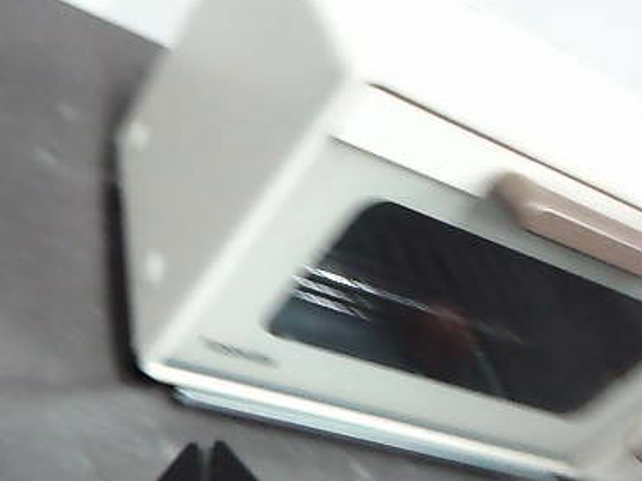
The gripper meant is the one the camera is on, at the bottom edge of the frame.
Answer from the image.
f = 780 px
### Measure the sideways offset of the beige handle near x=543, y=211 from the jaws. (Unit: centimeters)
12.5 centimeters right

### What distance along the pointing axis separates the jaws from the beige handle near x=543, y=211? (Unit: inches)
7.0 inches

